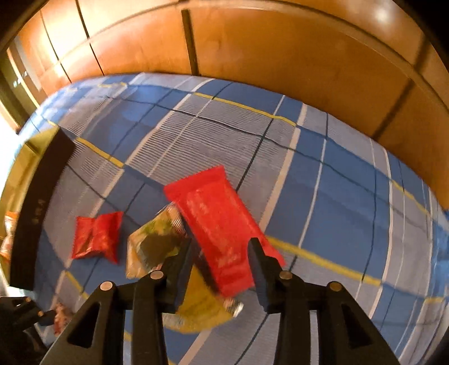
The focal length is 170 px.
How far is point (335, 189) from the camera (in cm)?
16.3
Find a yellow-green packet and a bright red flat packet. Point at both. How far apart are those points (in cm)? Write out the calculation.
Yellow-green packet: at (157, 241), depth: about 12.7 cm
Bright red flat packet: at (216, 224), depth: about 14.1 cm
Difference across the image: about 4.8 cm
Depth difference = 14.1 - 12.7 = 1.4 cm
Straight-line distance = sqrt(difference across the image^2 + depth difference^2) = sqrt(4.8^2 + 1.4^2) = 5.0 cm
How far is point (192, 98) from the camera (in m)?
0.232
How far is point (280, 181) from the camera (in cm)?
17.0
